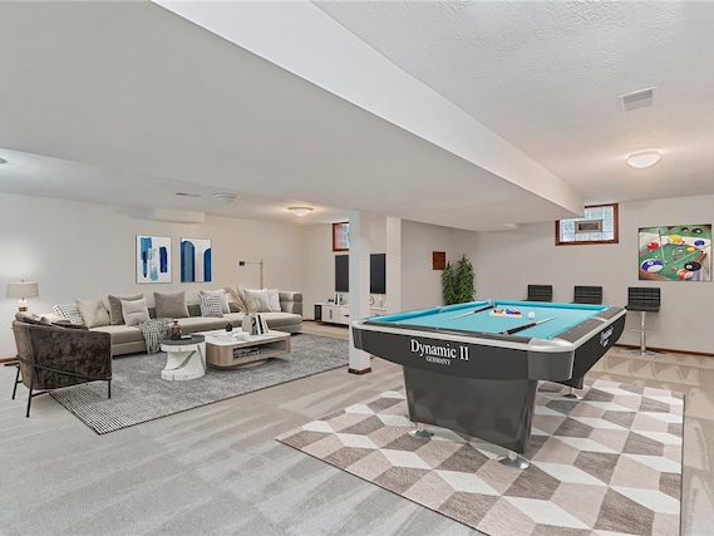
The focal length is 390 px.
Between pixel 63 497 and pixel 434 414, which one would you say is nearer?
pixel 63 497

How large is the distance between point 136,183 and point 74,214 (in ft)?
7.42

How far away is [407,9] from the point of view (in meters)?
1.72

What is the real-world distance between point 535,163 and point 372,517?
367cm

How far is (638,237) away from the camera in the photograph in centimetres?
682

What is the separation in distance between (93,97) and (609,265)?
779 cm

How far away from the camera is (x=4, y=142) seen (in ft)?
7.65

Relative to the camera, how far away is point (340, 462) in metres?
2.79

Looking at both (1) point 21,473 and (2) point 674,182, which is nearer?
(1) point 21,473

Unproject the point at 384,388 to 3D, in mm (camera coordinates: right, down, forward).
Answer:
(309, 1379, 4513)

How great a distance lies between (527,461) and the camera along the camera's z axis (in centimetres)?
283

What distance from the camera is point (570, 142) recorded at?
11.7 feet

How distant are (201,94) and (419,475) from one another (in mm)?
2600

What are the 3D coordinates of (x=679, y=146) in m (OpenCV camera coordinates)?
(2.94, -1.11, 3.70)

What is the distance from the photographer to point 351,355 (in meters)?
5.22

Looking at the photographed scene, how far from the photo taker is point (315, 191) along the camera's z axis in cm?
394

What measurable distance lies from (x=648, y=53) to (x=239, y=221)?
7.88 m

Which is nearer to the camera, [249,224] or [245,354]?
[245,354]

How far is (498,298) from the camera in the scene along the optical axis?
8375mm

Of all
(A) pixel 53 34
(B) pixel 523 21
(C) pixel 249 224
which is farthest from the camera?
(C) pixel 249 224

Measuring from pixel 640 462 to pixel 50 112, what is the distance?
4.23 m

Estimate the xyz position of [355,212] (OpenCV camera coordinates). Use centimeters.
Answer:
(-2, -73, 522)

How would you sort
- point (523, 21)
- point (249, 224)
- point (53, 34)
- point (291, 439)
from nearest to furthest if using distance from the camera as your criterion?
point (53, 34)
point (523, 21)
point (291, 439)
point (249, 224)
